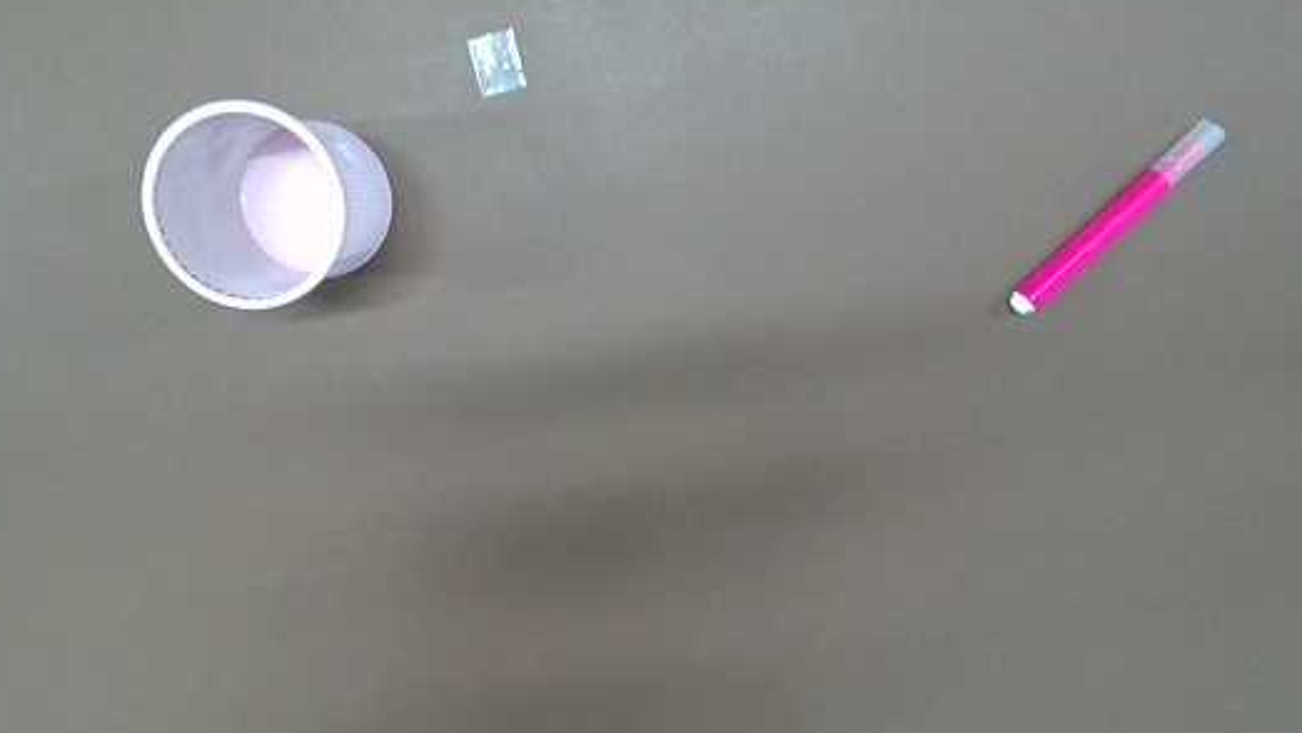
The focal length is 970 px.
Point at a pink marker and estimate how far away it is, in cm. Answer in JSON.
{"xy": [1208, 135], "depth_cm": 49.1}
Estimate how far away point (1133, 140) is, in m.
0.496
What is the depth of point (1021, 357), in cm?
52.5
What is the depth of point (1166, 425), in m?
0.532
